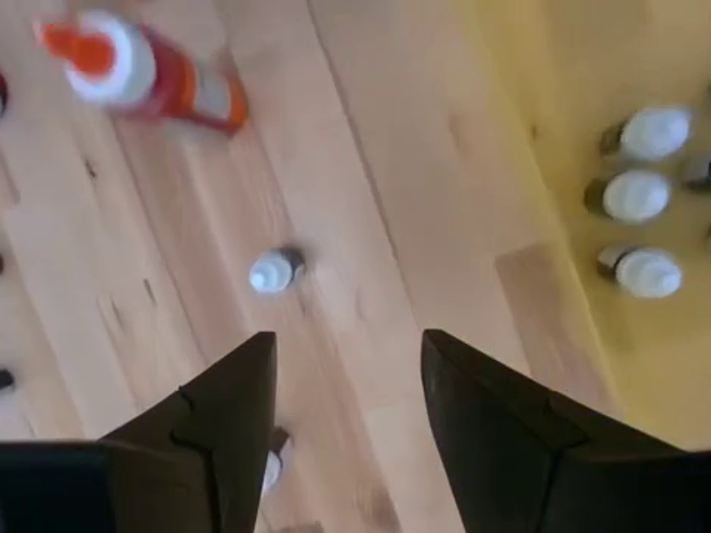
Operator: left or right for the white cap at (649,274)
Robot: right
Operator: Along the direction of approach, how far does the white cap at (649,274) lie ahead of the tips?
Robot: 0.069 meters
